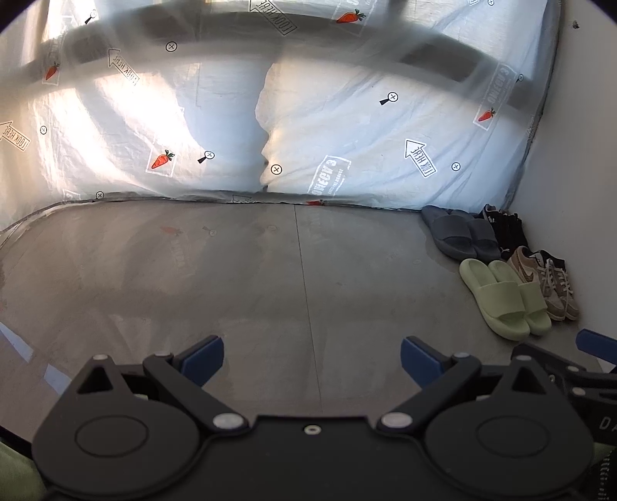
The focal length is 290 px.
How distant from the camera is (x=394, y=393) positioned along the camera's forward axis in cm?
38.7

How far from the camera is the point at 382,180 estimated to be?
768 mm

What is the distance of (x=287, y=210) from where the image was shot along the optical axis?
0.741 meters

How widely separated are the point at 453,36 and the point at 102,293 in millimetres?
997

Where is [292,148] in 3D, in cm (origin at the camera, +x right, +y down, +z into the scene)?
(-5.6, -29.7, 68.6)

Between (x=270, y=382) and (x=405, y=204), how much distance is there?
0.655 m

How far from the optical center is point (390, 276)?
0.596m

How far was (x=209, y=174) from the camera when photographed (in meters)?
0.704

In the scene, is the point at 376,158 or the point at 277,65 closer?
the point at 277,65

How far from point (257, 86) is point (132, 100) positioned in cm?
32.3

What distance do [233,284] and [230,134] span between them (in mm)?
380

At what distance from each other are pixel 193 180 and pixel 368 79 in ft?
1.702

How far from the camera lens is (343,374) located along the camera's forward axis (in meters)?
0.406

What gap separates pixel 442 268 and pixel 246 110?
0.599 metres

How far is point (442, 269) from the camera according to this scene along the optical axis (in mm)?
644

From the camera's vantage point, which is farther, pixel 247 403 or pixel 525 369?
pixel 247 403

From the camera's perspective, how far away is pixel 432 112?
640 millimetres

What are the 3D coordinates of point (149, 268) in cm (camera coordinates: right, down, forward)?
(-33.0, 0.4, 50.9)

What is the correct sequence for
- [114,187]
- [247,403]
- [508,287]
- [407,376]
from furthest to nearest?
[114,187] → [508,287] → [407,376] → [247,403]

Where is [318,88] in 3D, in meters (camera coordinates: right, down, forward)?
(0.010, -0.415, 0.584)

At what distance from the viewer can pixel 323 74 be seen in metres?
0.560

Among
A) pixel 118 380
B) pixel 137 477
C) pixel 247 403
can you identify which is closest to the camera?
pixel 137 477

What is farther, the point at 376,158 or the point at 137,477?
the point at 376,158
